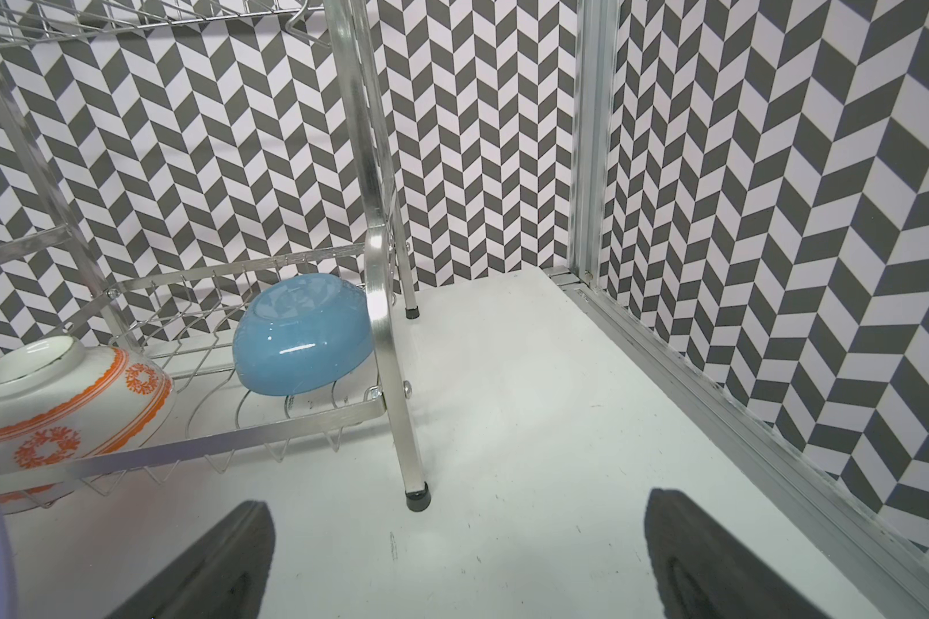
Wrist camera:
Distance from the end of the fingers to the blue bowl at [303, 342], please. No need to be exact.
195 millimeters.
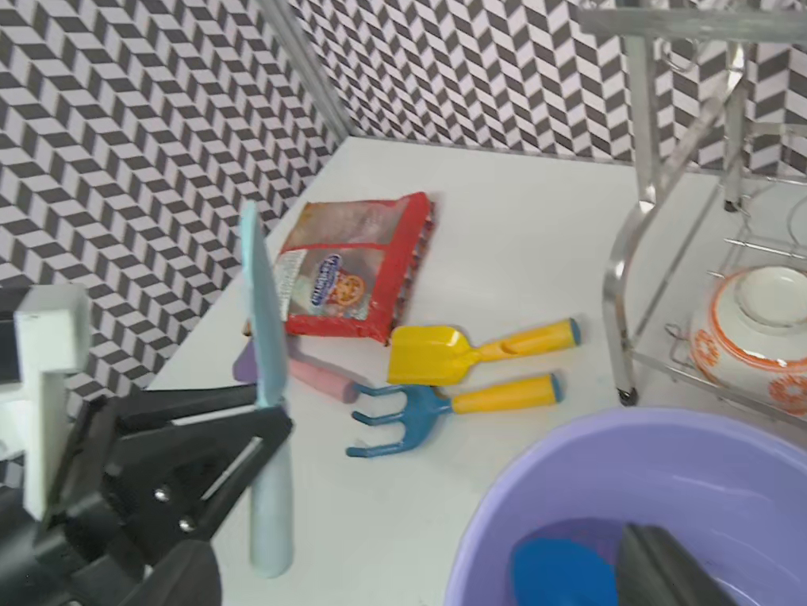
Distance from the end of the fingers to the orange-patterned bowl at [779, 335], please. No need to be exact.
355 millimeters.
